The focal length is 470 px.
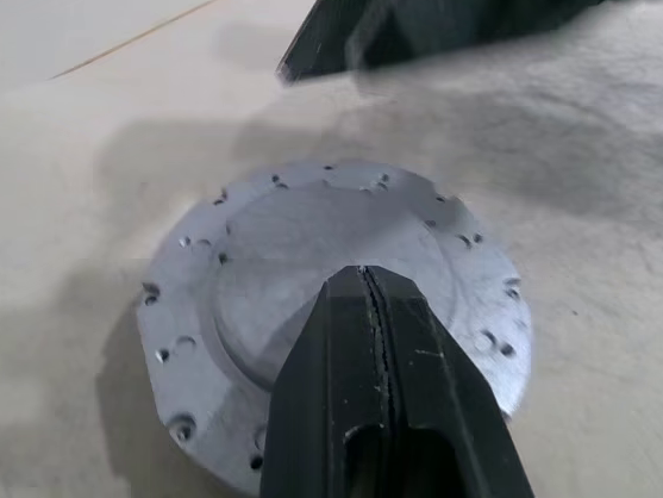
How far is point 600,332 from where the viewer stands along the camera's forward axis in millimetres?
133

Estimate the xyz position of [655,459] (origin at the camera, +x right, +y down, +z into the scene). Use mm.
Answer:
(77, 50, 112)

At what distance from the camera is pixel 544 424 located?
11.6 centimetres

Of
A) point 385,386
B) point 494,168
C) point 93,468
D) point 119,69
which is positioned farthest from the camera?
point 119,69

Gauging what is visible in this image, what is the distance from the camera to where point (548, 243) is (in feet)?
0.50

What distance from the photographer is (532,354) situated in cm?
12.8

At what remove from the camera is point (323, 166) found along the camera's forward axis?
0.14 meters

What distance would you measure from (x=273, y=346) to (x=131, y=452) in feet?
0.16

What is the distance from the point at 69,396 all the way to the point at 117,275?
38 millimetres

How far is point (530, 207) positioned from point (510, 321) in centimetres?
7.0

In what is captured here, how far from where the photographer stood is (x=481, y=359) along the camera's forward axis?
0.10m

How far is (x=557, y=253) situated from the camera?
151 mm

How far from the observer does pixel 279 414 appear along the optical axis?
62 mm

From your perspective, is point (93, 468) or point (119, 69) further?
point (119, 69)

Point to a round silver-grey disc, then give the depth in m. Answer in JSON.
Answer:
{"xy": [280, 269], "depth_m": 0.110}

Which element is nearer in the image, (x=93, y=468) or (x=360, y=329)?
(x=360, y=329)

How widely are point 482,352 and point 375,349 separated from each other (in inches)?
1.78

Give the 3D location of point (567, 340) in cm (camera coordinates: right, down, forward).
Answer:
(6.6, 2.5, 13.1)
